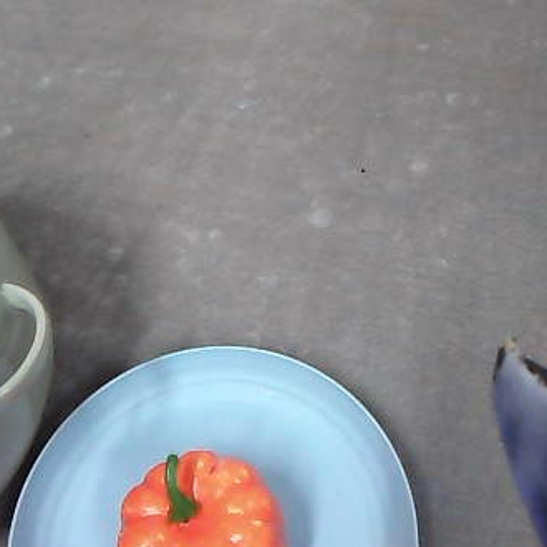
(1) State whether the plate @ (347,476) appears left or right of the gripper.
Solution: Right.
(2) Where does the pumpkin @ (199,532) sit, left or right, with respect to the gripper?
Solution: Left.
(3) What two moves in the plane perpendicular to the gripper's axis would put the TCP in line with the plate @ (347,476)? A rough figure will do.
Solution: 56 mm right, 198 mm down.
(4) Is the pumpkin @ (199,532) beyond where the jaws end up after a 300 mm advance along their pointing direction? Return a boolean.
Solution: False
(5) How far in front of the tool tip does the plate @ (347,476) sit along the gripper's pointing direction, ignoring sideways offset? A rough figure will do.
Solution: 208 mm.
